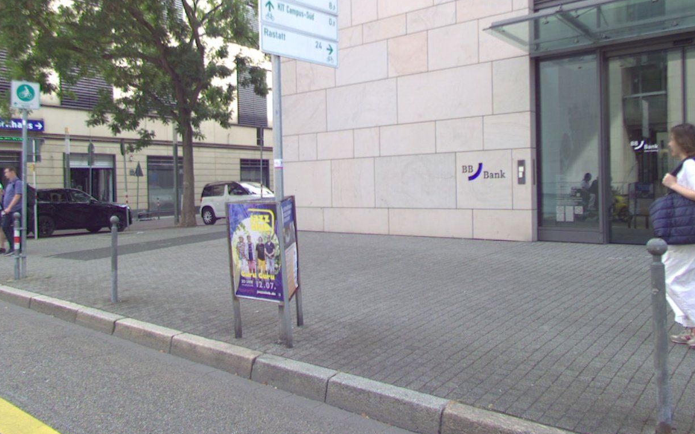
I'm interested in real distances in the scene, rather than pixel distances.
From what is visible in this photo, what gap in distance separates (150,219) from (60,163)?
518cm

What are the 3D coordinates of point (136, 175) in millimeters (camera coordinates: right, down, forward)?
(-11002, -2090, 28950)

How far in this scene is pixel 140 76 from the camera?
59.2 feet

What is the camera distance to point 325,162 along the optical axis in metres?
13.5

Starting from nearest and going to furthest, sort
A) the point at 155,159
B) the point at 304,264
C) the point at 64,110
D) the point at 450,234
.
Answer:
the point at 304,264, the point at 450,234, the point at 64,110, the point at 155,159

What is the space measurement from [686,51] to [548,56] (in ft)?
6.93

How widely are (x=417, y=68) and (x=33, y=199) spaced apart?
8535 mm

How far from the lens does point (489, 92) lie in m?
11.0

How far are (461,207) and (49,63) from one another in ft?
42.6

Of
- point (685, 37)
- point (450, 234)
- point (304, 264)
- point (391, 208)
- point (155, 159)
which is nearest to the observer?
point (304, 264)

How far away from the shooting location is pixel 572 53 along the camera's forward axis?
1031 centimetres

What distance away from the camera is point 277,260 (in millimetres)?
4852

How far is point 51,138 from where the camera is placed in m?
27.1

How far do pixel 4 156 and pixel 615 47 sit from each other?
2530 cm

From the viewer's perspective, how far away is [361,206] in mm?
13013

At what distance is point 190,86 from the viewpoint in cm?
1751

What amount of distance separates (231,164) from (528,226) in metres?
28.9

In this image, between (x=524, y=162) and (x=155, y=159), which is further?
(x=155, y=159)

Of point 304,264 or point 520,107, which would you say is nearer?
point 304,264

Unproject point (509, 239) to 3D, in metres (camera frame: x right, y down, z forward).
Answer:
(3.03, 0.40, 10.91)

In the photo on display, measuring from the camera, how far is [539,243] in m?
10.5

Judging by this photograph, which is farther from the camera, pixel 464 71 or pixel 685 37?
pixel 464 71

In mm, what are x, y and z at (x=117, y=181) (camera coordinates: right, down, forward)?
(-12440, -1864, 30030)
